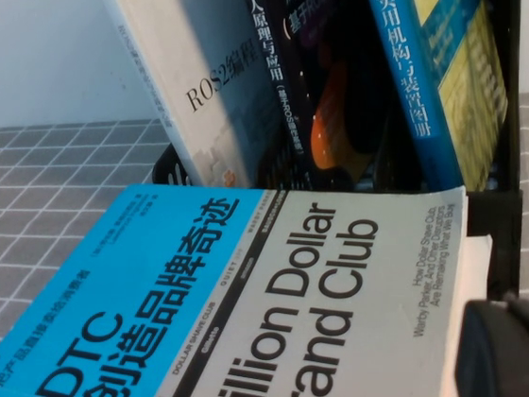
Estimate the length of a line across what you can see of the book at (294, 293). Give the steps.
Real size ≈ 24.9 cm
Endpoints: (41, 293), (485, 293)
Size in pixels = 485 − 41 = 444 px
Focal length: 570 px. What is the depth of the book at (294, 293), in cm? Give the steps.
Depth = focal length × real size ÷ size in pixels = 570 × 24.9 ÷ 444 = 32.0 cm
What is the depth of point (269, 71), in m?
0.402
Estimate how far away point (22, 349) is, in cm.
30.6
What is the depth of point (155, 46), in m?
0.394
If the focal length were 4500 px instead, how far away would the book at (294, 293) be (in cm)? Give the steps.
Depth = focal length × real size ÷ size in pixels = 4500 × 24.9 ÷ 444 = 252.4 cm
